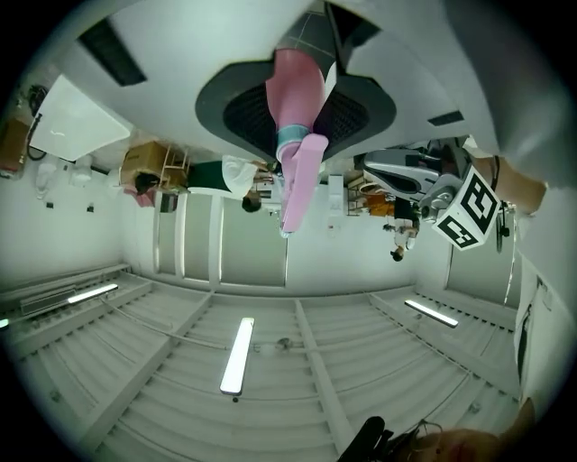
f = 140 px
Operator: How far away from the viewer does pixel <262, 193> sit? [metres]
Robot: 2.39
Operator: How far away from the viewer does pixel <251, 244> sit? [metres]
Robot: 2.87
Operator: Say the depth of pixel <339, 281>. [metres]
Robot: 2.93
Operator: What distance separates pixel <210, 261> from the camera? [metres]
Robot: 2.70
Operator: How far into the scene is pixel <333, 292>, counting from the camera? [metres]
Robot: 2.91
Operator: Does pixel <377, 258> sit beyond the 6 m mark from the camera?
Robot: no
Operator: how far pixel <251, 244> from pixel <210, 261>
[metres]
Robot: 0.98
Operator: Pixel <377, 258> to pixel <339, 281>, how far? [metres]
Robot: 1.14
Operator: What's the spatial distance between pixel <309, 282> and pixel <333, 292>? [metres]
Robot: 0.63
